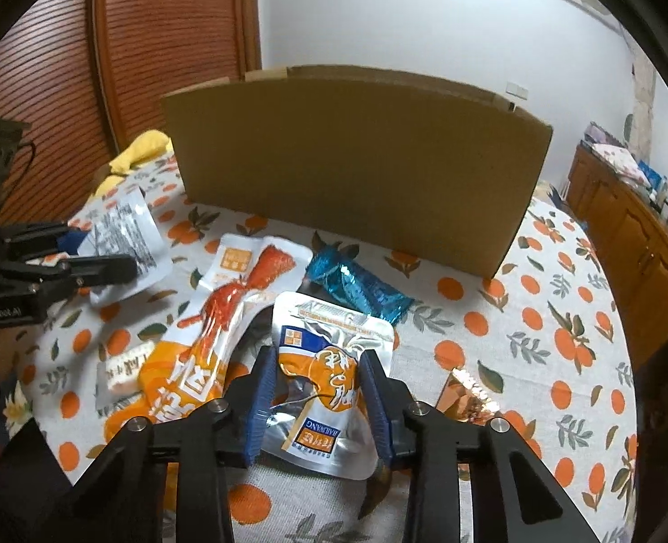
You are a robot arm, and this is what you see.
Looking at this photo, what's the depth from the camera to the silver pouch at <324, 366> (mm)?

Its depth is about 113 millimeters.

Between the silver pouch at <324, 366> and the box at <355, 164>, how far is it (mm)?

Looks like 127 millimeters.

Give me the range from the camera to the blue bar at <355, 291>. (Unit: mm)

I'd estimate 164 millimeters.

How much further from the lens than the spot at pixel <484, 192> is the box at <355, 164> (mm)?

The box at <355, 164> is farther by 25 millimeters.

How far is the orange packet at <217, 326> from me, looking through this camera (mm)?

It's about 138 millimeters away.

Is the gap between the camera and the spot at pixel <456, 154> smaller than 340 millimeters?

yes

